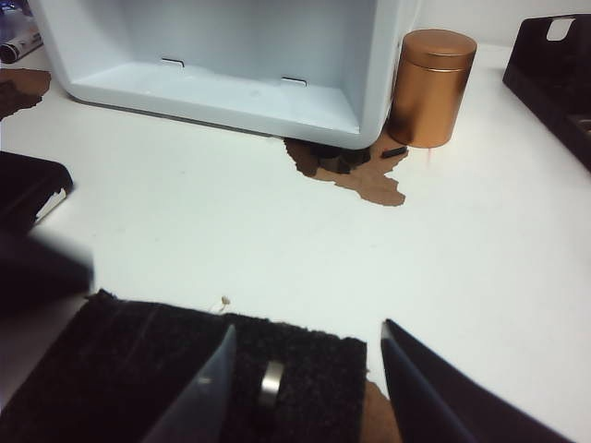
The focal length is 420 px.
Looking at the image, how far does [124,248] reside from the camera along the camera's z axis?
220 millimetres

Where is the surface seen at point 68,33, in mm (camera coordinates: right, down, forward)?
(-167, -135, 304)

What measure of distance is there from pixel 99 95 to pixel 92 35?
0.143 feet

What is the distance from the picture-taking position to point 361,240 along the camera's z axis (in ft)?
0.746

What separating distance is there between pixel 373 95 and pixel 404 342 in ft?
0.628

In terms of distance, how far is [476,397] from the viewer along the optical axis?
7.5cm

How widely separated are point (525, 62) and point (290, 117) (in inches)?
7.90

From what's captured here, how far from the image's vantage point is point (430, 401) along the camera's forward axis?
3.10 inches

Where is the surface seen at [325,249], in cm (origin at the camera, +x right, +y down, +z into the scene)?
(1.3, 1.5, 22.2)

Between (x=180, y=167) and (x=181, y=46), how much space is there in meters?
0.112

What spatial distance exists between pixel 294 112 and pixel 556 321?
0.648ft

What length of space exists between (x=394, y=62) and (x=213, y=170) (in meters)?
0.131

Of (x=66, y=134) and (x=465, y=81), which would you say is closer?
(x=465, y=81)

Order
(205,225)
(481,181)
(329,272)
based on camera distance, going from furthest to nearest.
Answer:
(481,181)
(205,225)
(329,272)

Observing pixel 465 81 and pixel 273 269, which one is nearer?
pixel 273 269

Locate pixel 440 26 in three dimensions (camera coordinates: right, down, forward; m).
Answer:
(0.147, -0.205, 0.445)

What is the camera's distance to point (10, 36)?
0.430 m

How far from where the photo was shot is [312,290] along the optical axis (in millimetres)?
203

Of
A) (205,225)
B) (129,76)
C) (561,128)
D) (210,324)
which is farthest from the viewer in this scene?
(129,76)

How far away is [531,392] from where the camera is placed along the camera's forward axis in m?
0.169

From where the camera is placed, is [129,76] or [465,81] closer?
[465,81]

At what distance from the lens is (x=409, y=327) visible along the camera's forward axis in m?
0.189

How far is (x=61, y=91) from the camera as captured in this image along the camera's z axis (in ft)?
1.140
